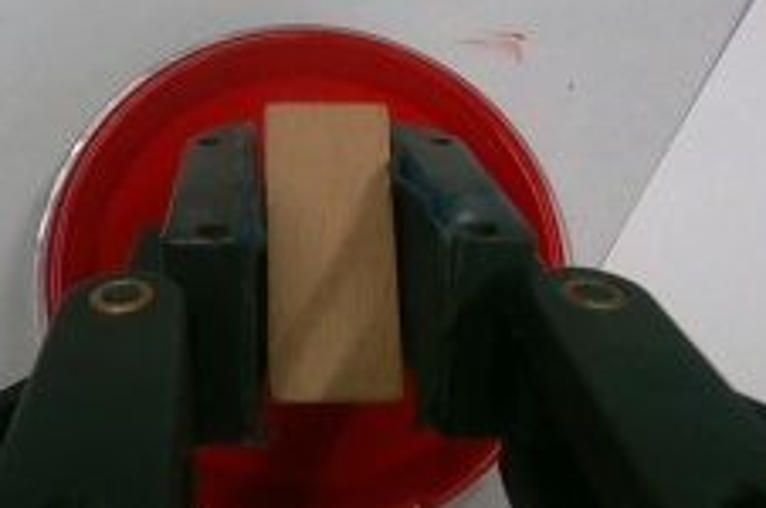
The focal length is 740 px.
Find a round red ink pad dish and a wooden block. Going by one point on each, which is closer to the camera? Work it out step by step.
Round red ink pad dish: pixel (354, 479), depth ≈ 10.0 cm
Wooden block: pixel (320, 364), depth ≈ 7.8 cm
Comparison: 7.8 < 10.0
Closer: wooden block
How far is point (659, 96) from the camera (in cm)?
13.2
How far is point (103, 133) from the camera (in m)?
0.109
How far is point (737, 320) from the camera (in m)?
0.122
